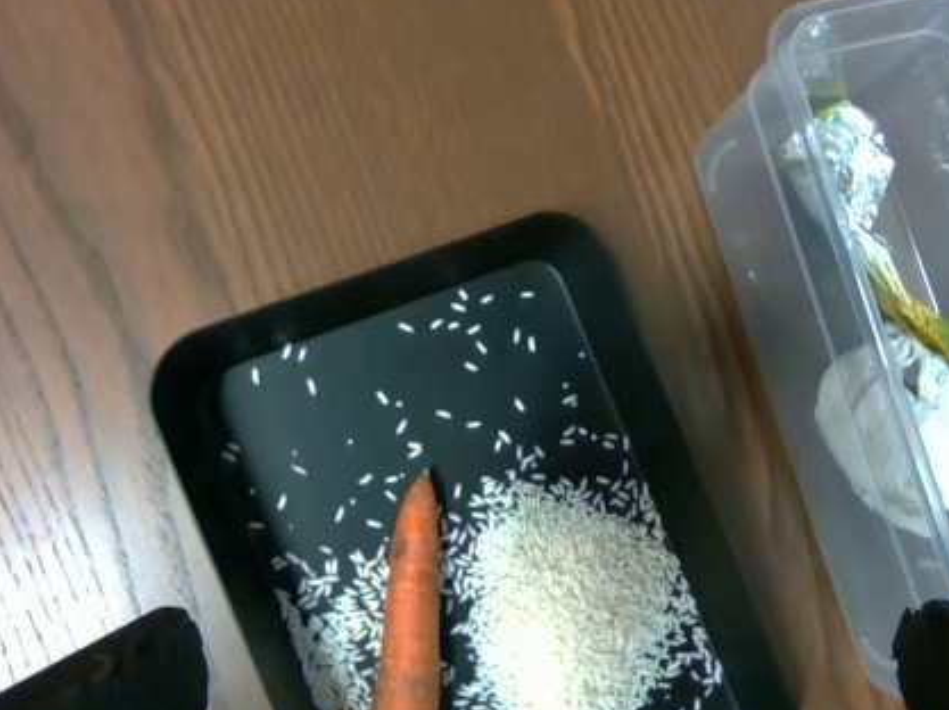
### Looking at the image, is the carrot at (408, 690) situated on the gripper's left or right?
left

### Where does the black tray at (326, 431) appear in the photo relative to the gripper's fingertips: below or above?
above

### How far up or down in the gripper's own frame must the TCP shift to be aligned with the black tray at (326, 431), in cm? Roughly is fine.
down by 8 centimetres

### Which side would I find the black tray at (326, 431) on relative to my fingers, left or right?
left

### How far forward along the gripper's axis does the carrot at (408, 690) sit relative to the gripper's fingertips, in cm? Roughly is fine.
13 centimetres

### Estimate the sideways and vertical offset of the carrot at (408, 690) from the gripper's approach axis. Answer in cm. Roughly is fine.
left by 5 centimetres, down by 16 centimetres

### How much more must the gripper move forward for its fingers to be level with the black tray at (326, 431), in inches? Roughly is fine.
8 inches

